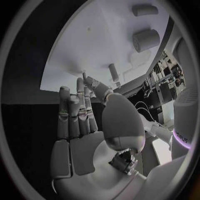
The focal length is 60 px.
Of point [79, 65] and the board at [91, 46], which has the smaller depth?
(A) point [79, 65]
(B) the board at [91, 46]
B
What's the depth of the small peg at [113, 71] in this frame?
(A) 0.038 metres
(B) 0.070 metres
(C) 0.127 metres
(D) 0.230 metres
C
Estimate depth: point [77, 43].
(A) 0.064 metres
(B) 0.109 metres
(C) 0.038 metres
A
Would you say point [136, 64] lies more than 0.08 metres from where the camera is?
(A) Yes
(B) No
A
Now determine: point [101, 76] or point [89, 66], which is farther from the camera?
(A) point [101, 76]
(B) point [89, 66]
A
